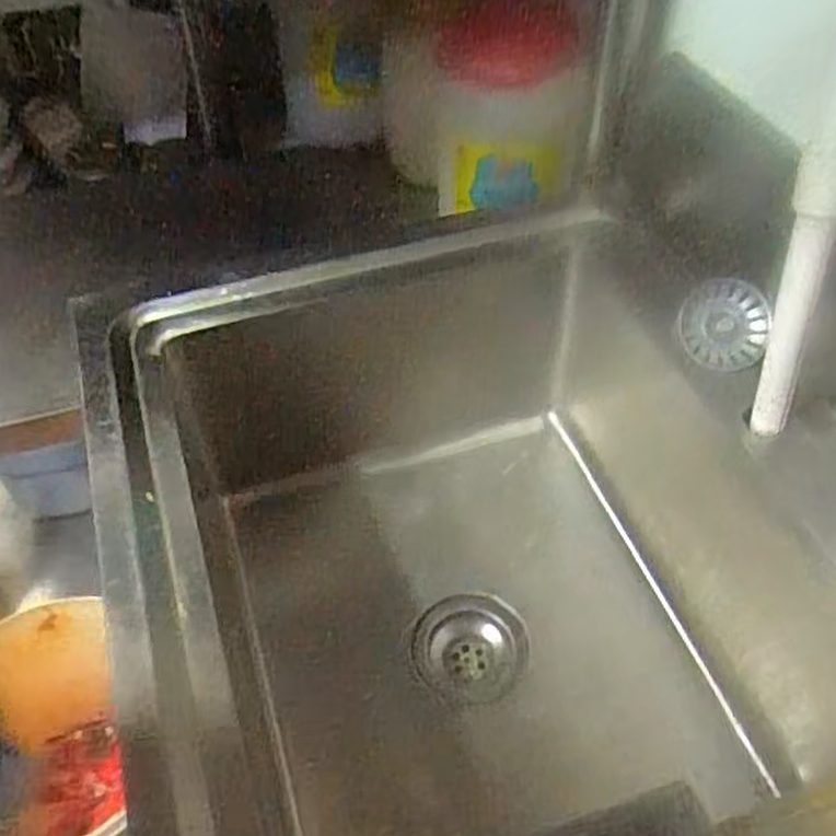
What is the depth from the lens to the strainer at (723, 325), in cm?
68.6
